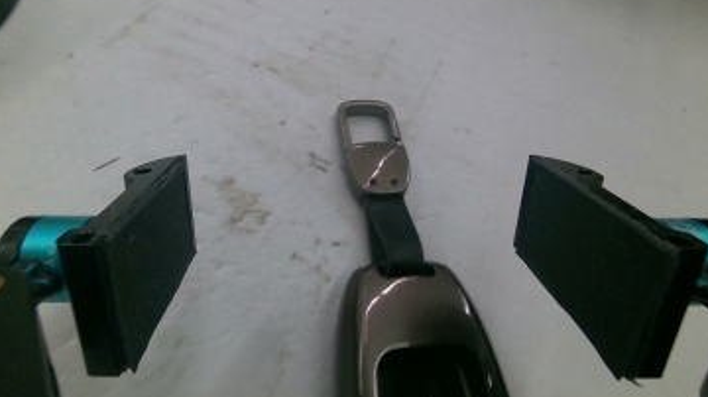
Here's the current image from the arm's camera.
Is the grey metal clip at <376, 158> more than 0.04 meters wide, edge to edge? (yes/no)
no
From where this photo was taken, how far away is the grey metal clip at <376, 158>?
144 millimeters
